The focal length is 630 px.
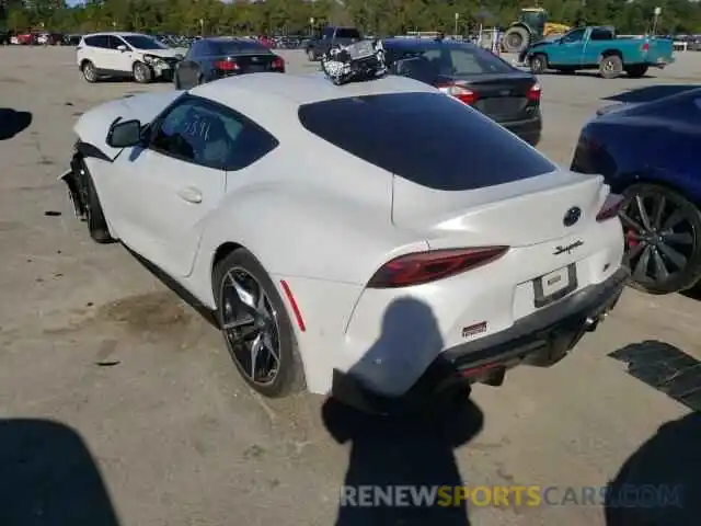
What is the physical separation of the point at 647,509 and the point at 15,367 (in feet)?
10.5

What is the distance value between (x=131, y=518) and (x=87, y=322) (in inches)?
73.6

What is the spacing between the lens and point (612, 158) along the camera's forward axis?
14.8ft

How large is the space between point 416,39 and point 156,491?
8.21 metres

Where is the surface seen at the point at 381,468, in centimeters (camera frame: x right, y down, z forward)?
(13, 89, 271)

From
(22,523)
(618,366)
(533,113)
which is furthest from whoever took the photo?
(533,113)

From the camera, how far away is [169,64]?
20.7 m

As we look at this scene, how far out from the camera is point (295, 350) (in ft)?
9.18

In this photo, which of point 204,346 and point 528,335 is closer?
point 528,335

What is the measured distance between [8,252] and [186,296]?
7.03ft

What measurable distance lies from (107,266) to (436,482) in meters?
3.26

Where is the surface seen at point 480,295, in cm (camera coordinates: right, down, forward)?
(51, 13, 248)

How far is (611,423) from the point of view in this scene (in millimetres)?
3004

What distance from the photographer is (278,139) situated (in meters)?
3.11

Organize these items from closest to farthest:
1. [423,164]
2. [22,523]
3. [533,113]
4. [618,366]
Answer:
[22,523] → [423,164] → [618,366] → [533,113]

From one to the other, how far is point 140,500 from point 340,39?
102 ft

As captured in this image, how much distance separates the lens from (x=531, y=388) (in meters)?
3.28

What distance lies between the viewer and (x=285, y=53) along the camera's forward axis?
45000 millimetres

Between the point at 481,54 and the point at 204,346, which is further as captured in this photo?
the point at 481,54

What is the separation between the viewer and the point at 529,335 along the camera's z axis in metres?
2.63

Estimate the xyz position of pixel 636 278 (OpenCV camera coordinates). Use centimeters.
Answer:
(202, 11, 444)

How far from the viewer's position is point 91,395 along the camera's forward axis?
322cm
